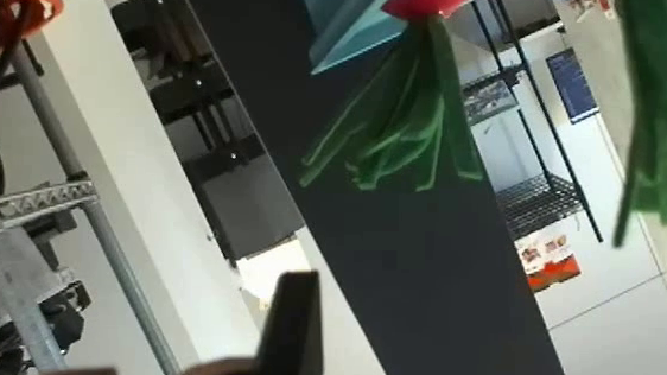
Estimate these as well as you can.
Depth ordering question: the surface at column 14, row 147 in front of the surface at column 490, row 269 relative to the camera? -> No.
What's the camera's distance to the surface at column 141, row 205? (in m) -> 1.95 meters.
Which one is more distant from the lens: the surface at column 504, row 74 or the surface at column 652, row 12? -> The surface at column 504, row 74.
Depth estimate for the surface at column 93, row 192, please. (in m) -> 1.31 meters.
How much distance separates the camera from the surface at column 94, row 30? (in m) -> 2.25 meters.
